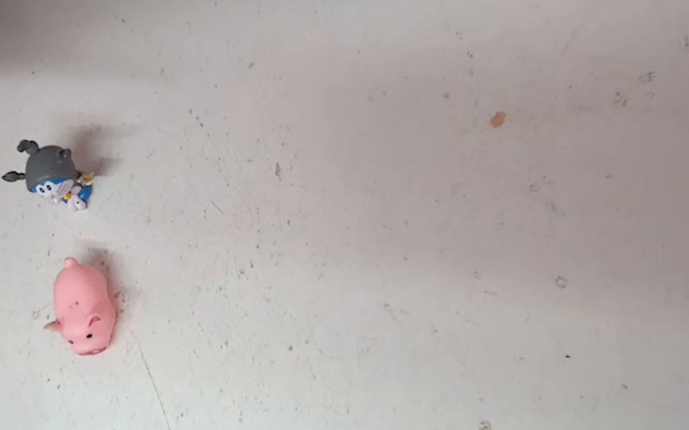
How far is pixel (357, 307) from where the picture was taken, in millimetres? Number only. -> 303
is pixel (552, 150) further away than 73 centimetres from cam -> no
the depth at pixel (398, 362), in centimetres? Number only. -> 29.6
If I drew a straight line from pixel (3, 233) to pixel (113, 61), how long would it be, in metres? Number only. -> 0.126
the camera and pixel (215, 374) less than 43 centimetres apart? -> yes
